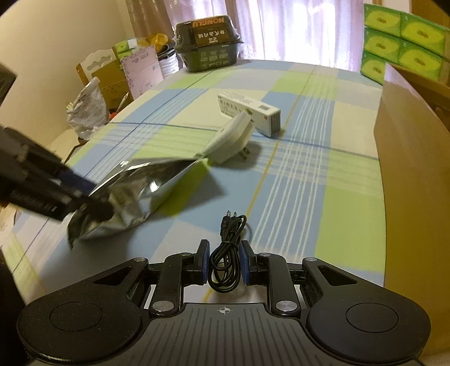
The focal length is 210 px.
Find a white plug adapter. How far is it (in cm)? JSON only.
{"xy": [233, 138], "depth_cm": 23.7}
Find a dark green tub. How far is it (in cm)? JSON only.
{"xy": [208, 48], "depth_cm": 50.7}
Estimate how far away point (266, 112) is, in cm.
27.6
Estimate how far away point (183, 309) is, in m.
0.055
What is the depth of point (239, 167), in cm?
26.6
